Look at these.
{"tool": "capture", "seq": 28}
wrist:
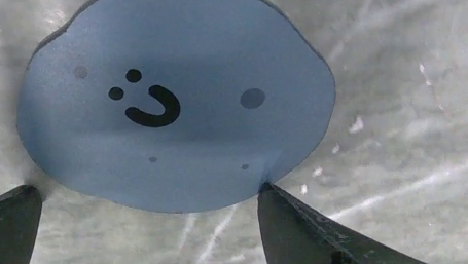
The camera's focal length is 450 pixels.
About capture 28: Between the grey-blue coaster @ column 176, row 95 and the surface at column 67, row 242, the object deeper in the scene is the surface at column 67, row 242.
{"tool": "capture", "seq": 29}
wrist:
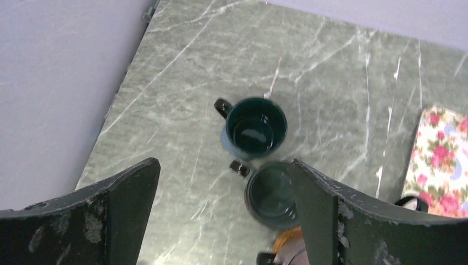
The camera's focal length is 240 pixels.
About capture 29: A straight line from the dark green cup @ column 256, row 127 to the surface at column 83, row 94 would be 30.4 cm long.
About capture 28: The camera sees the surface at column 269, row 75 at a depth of 12.4 cm.
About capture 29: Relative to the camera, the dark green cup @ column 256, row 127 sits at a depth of 42.8 cm.
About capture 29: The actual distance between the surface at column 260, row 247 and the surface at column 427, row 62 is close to 47.1 cm.
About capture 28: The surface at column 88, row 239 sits 16.1 cm from the camera.
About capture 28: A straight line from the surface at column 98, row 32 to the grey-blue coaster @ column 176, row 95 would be 2.7 cm long.
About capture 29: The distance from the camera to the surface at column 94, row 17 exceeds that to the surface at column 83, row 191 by 28.8 cm.
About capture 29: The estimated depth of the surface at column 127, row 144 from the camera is 43.3 cm.
